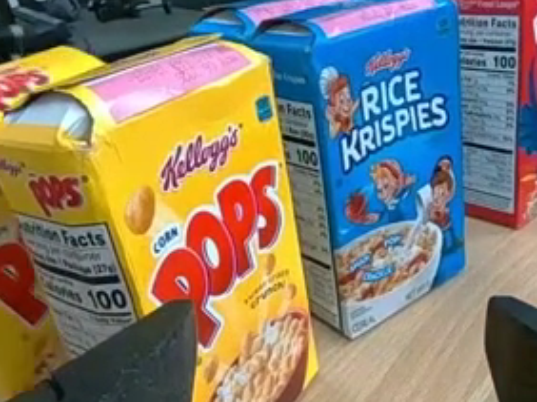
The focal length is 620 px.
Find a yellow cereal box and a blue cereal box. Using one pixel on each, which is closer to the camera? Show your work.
Yellow cereal box: at (139, 164), depth ≈ 16.4 cm
Blue cereal box: at (364, 56), depth ≈ 24.0 cm
Compare the depths: 16.4 < 24.0
Closer: yellow cereal box
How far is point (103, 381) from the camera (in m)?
0.07
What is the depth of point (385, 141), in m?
0.26
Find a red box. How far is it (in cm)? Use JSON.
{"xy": [526, 2], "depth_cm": 29.8}
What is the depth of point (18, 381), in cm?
21.1
